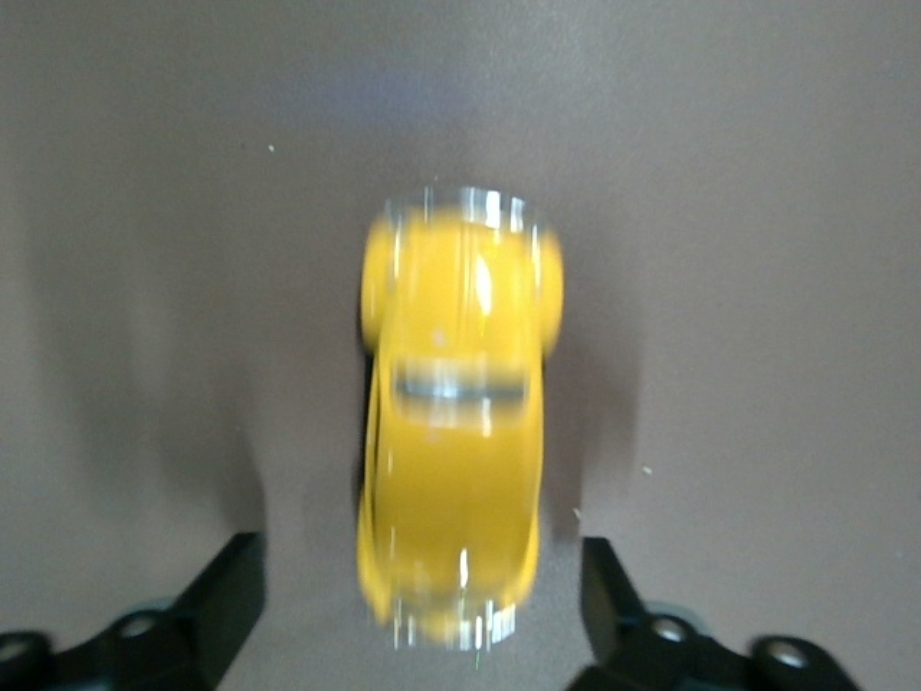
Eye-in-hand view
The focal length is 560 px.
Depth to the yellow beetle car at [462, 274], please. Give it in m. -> 0.118 m
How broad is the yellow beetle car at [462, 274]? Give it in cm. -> 3.9 cm
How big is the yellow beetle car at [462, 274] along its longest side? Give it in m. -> 0.112 m
